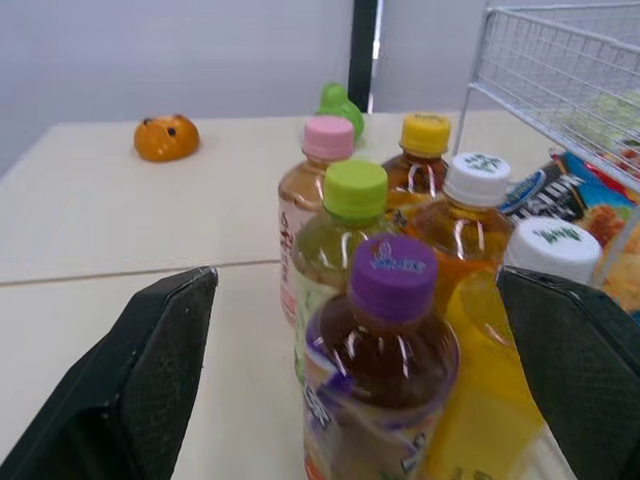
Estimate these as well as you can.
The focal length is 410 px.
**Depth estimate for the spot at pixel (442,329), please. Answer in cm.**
15.4

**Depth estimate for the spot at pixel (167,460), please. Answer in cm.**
6.9

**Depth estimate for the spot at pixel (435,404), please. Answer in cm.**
15.0

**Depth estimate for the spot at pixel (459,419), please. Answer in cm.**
18.0

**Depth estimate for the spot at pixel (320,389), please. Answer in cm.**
15.7

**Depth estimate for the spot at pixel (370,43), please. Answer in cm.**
78.3

